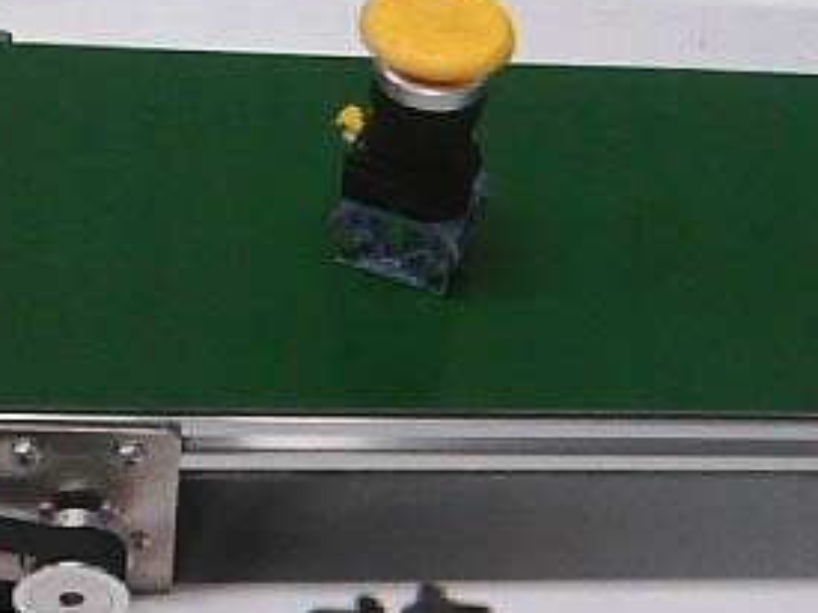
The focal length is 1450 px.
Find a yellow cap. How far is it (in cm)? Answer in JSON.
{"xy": [441, 34], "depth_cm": 34.4}
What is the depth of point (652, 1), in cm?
62.8
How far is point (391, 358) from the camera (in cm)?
37.2
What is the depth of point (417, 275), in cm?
39.0
